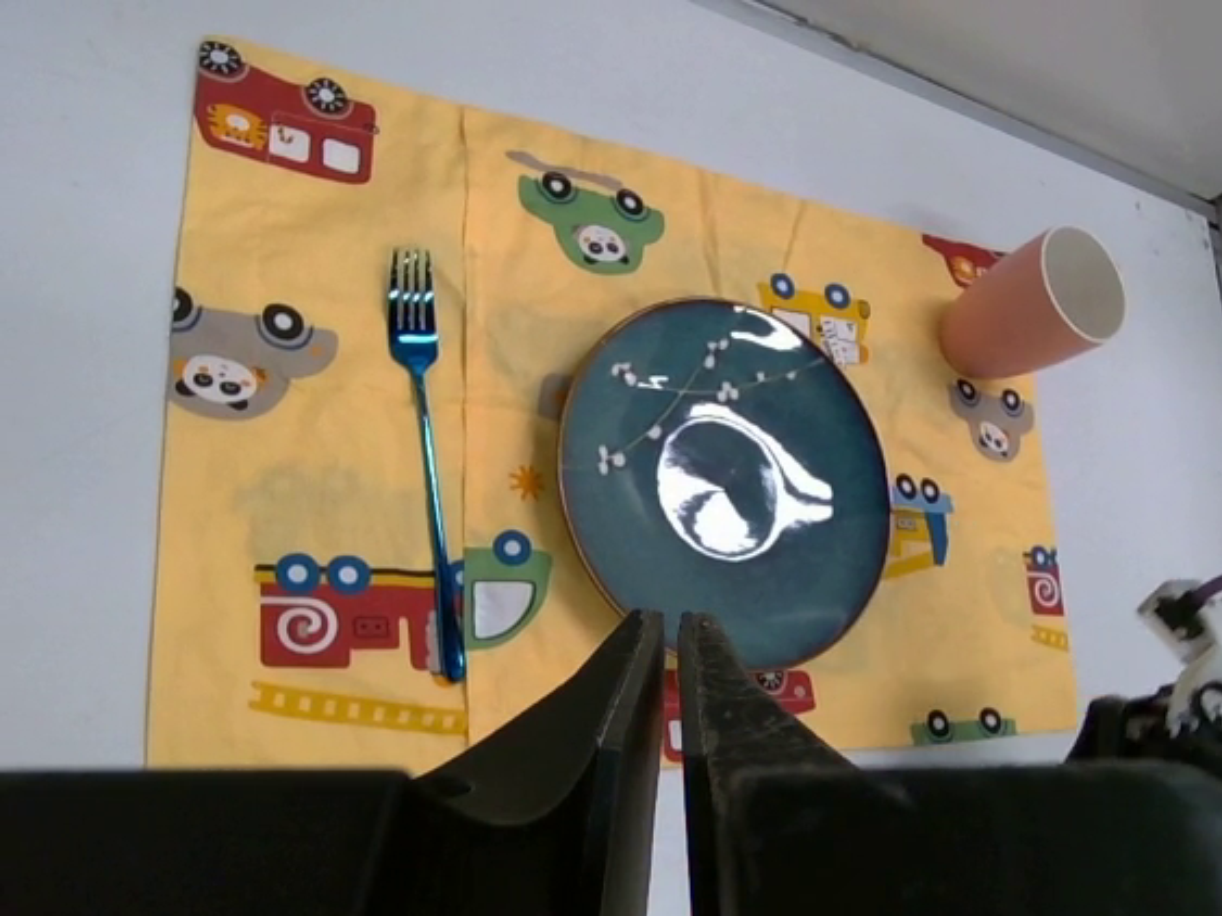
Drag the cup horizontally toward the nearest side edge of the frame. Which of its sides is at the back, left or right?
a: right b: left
b

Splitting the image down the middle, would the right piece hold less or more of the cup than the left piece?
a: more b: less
a

